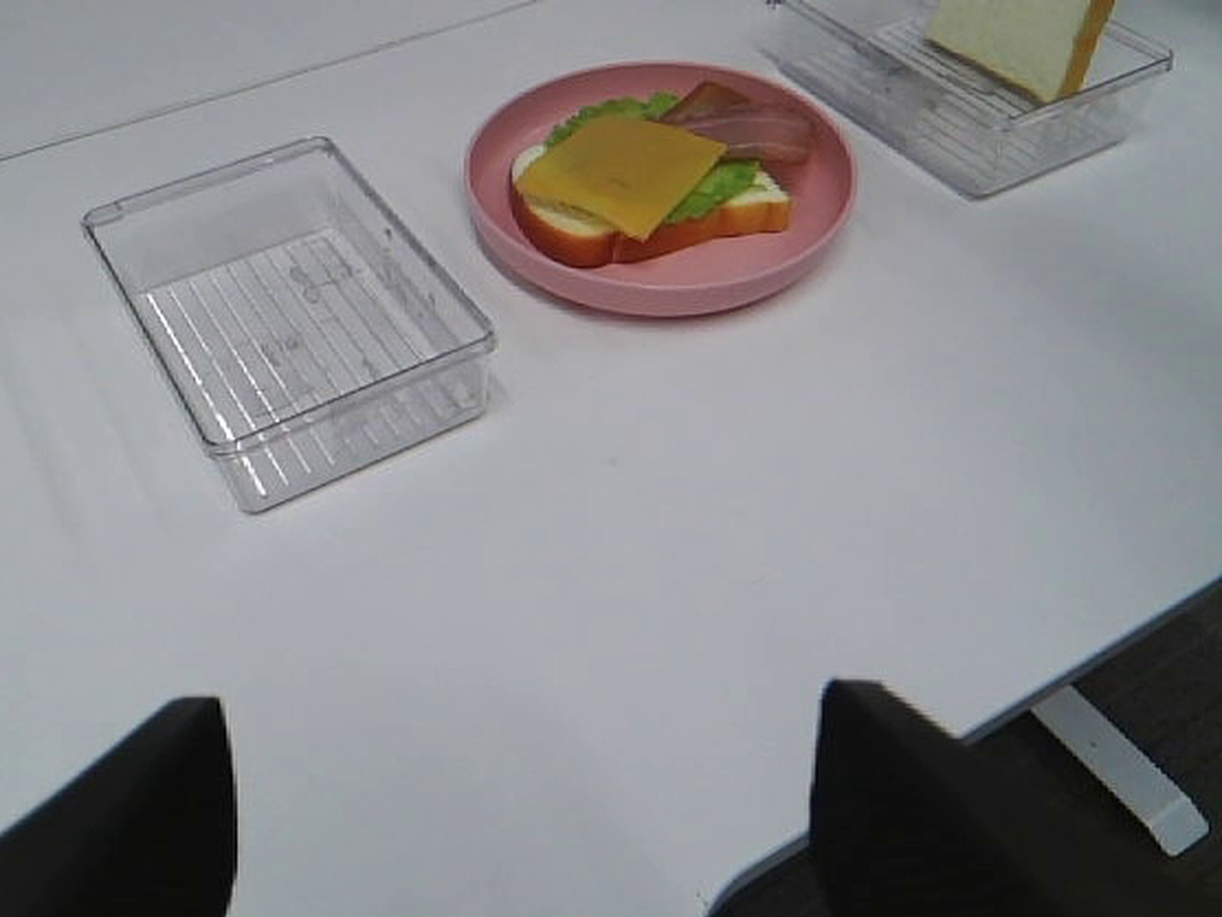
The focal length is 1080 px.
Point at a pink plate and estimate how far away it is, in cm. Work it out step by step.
Pixel: (726, 273)
Opposite edges: (469, 189), (853, 189)
Size in pixels = 853 - 469 = 384 px
Real size: about 20.5 cm
Depth = focal length * real size / size in pixels = 1080 * 20.5 / 384 = 57.7 cm
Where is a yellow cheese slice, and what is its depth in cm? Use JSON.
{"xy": [623, 170], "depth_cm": 57.7}
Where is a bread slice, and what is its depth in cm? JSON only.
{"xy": [1034, 45], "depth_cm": 64.7}
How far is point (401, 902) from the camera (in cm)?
35.8
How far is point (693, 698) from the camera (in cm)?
40.5
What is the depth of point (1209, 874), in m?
1.065
